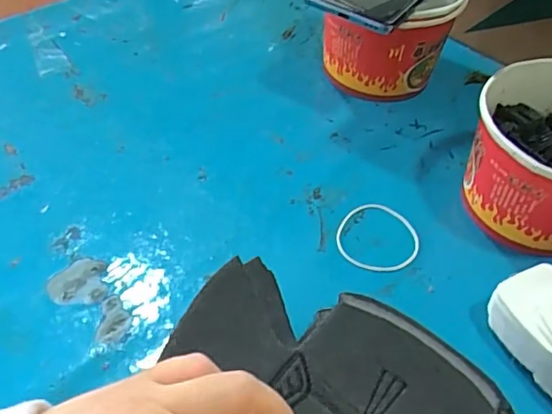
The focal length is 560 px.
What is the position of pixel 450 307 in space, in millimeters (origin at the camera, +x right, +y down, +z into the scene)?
(110, 63, 354)

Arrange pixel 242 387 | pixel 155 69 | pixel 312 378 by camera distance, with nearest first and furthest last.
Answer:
pixel 242 387 → pixel 312 378 → pixel 155 69

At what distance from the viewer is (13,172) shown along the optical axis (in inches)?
15.92

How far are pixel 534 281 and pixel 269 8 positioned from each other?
379 mm

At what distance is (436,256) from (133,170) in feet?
0.74

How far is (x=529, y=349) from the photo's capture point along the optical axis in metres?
0.31

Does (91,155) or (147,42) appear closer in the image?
(91,155)

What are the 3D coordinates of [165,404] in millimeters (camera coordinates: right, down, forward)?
(-39, 69, 198)

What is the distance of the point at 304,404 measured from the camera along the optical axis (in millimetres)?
245

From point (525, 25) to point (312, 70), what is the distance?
19.3 cm

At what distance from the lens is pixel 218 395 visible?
0.20 meters

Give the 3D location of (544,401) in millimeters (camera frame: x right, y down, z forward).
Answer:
(150, 108, 313)

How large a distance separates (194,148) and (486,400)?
10.85 inches

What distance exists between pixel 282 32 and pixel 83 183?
0.25 metres

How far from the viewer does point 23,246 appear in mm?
360

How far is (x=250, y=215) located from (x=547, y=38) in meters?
0.31

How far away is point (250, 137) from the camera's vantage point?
0.44m

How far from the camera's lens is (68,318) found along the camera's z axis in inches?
12.98

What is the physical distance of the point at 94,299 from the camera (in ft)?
1.12

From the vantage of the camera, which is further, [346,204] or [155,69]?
[155,69]

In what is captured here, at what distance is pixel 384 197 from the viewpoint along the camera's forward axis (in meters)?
0.41

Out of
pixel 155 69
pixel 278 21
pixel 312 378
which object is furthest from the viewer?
pixel 278 21

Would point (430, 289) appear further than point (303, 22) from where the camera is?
No
